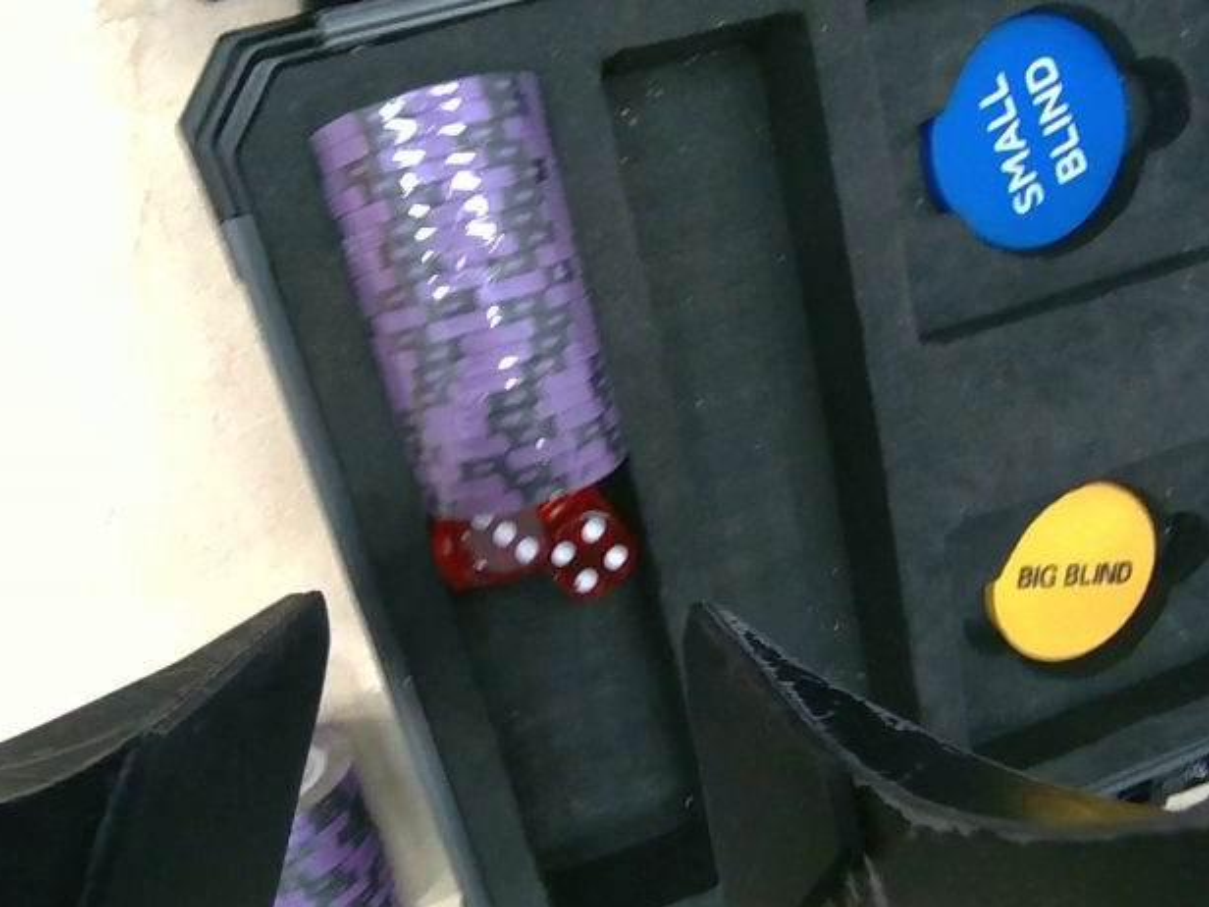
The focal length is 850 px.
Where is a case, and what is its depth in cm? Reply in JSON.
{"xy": [886, 377], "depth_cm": 17.0}
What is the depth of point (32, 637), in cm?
19.8
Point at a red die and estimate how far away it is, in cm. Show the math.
Pixel: (589, 548)
Edges: (547, 563), (624, 524)
Size in pixels = sqrt((624 - 547)^2 + (563 - 524)^2) = 86 px
Actual size: about 1.7 cm
Distance = focal length * actual size / size in pixels = 850 * 1.7 / 86 = 16.8 cm
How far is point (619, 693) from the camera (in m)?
0.199
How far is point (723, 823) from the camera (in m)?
0.117
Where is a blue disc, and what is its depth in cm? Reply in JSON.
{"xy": [1023, 138], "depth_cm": 18.4}
